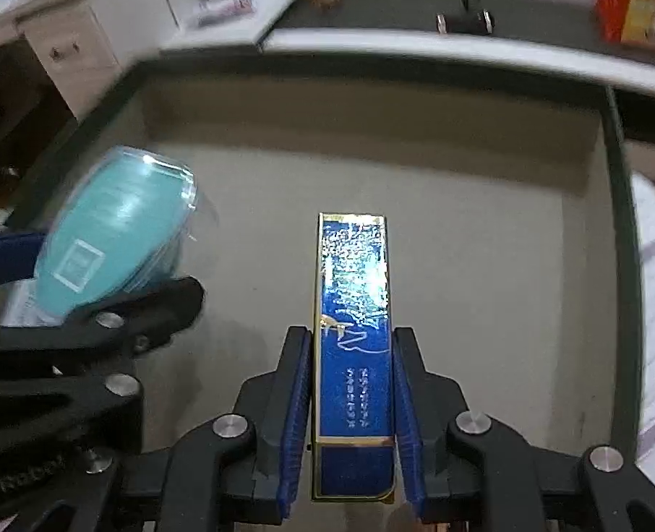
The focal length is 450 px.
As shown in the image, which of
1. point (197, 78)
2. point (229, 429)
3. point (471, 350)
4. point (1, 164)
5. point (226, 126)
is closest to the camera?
point (229, 429)

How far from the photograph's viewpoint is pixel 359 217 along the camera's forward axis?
0.13 metres

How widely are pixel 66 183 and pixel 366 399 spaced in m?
0.21

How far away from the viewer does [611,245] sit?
0.467 feet

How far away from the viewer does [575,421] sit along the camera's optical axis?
0.14 meters

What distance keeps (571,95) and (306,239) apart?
147mm

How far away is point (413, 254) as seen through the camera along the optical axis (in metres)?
0.20

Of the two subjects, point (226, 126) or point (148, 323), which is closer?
point (148, 323)

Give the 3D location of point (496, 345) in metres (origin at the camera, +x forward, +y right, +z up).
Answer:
(0.168, 0.067, -0.032)

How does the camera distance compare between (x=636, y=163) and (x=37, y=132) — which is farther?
(x=37, y=132)

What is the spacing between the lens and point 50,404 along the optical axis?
7.4 cm

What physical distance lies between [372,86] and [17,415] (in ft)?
0.69

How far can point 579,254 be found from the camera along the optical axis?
17.9 centimetres

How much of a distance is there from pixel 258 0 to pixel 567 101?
1.08 metres

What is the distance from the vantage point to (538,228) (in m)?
0.19

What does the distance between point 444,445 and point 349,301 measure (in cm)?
5.0

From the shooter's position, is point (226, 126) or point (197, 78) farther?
point (226, 126)

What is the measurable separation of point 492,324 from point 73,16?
3.495ft

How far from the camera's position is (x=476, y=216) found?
0.20 metres

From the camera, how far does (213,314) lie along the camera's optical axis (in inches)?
7.85

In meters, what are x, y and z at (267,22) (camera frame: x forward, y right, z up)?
(0.945, -0.150, 0.578)

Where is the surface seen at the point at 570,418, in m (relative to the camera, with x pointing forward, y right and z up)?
(0.142, 0.090, -0.059)

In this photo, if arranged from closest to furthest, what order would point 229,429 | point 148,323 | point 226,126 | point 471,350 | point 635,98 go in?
point 229,429 → point 148,323 → point 471,350 → point 226,126 → point 635,98
